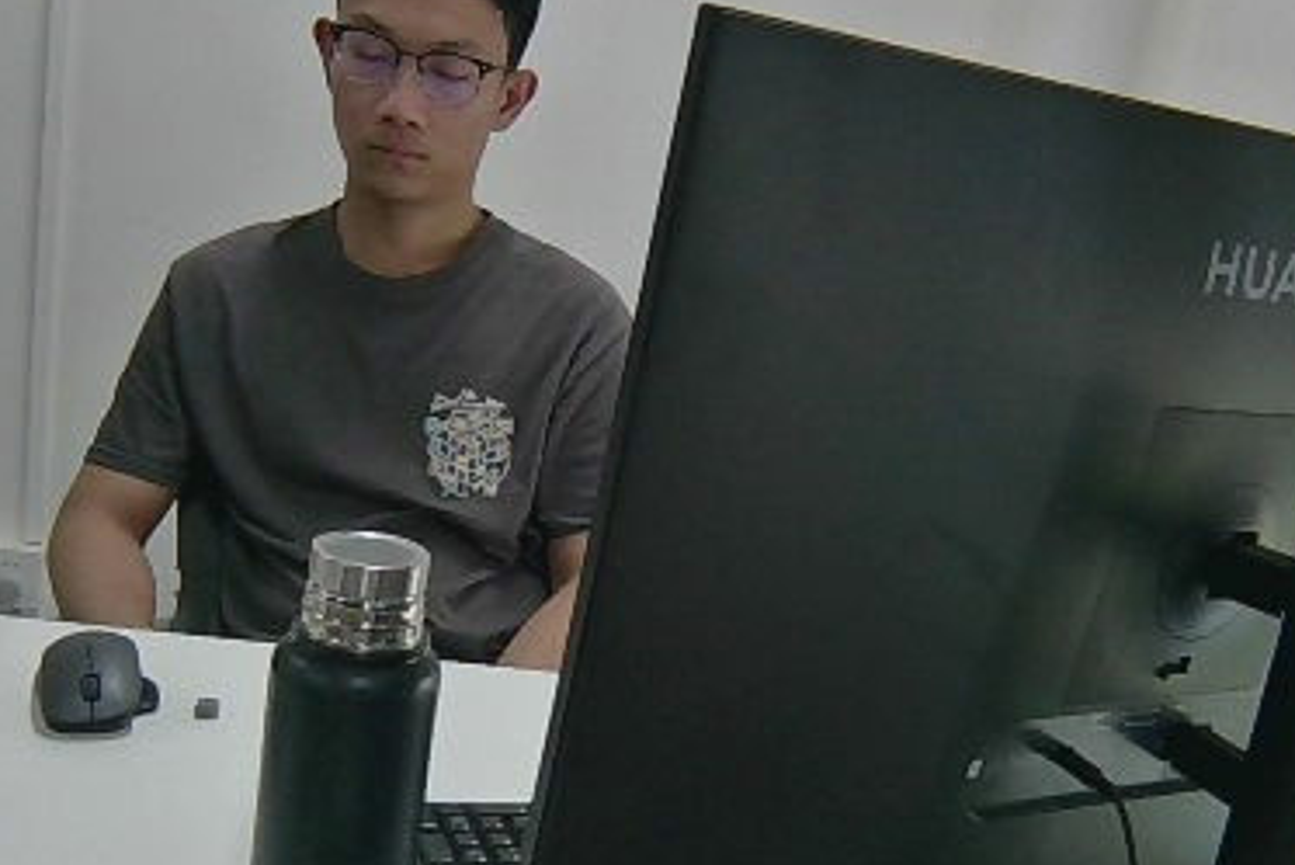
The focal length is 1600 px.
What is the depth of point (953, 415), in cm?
52.5
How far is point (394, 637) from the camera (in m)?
0.66
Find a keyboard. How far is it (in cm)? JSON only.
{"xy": [466, 838], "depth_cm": 88.0}
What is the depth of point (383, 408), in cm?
147.0
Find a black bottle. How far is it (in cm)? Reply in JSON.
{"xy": [352, 665], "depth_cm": 64.9}
